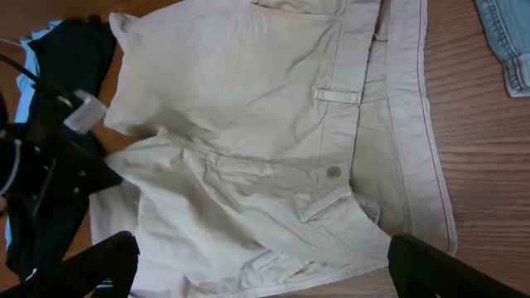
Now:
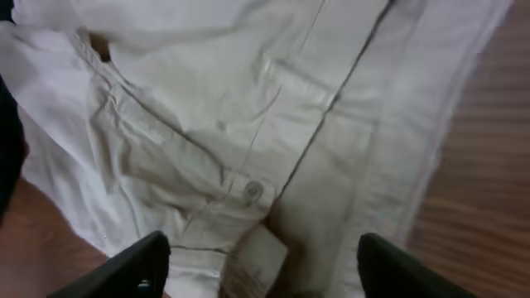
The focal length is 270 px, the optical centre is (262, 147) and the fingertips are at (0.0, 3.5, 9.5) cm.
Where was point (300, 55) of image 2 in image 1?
[332, 81]
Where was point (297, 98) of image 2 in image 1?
[340, 103]
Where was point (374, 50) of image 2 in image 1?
[372, 64]
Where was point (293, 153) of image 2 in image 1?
[350, 136]
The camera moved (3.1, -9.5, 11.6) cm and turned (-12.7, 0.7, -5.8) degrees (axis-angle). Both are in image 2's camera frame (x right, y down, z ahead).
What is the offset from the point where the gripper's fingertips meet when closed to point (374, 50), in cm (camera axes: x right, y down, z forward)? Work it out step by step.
In image 1: (372, 64)
Lens distortion: small
Corrected for the turn = (372, 64) rotated by (12.7, -0.7, 5.8) degrees = (390, 6)
Parallax in y = 6 - 50 = -44 px
Pixels from centre = 6 - 147 = -141 px
Depth = (focal length * move down - pixels from centre * move ahead) / parallax = (270 * (-9.5) - (-141) * 11.6) / (-44) = (-2565 - (-1635.6)) / (-44) = -929.4 / (-44) = 21.1 cm
Right of the camera ~ 8.9 cm
Down from the camera ~ -7.8 cm
Offset = (right, down, depth) - fingertips = (8.9, -7.8, 21.1) - (0.0, 3.5, 9.5) = (8.9, -11.3, 11.6) cm
Between the fingers? no
